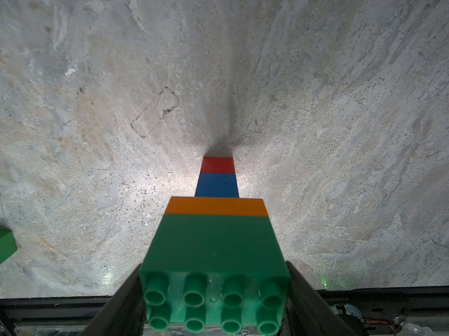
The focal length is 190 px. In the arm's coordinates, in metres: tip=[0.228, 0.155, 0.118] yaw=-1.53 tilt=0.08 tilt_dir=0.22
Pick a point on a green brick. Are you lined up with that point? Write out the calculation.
Green brick: at (216, 247)
Spot straight below the gripper: (212, 273)
Gap right in the image ≈ 0.001 m
Gap up in the image ≈ 0.017 m
Image right, in the arm's axes = (cos(yaw), sin(yaw)) = (cos(-1.53), sin(-1.53)) = (0.041, -0.999)
Image up, in the arm's axes = (-sin(yaw), cos(yaw)) = (0.999, 0.041)
Move = gap right × image right + gap up × image up = 0.001 × (0.041, -0.999) + 0.017 × (0.999, 0.041) = (0.017, 0.000) m
New position = tip + move = (0.228, 0.155) + (0.017, 0.000) = (0.245, 0.155) m
Distance to move = √(0.017² + 0.000²) = 0.017 m
Lined up (within 0.02 m)? 0.017 < 0.02, so yes
